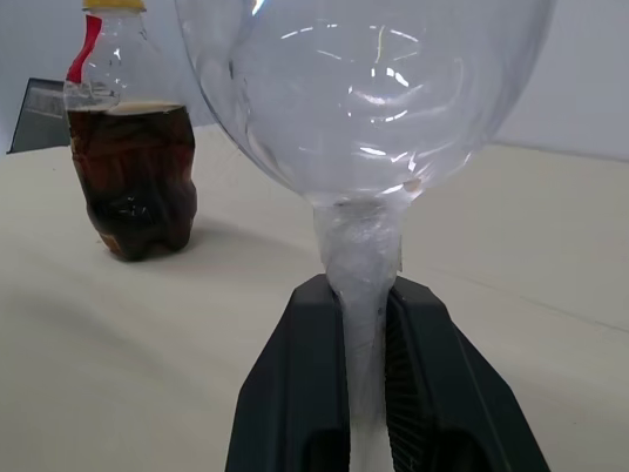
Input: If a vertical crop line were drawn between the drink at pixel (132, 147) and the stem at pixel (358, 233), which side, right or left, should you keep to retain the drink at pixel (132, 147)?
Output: left
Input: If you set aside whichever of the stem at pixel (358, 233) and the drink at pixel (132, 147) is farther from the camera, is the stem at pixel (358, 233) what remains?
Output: yes
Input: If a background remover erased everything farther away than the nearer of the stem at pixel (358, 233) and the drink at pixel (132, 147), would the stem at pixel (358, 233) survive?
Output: yes
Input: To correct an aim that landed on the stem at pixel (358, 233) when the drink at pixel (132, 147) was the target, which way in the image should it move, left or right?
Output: left
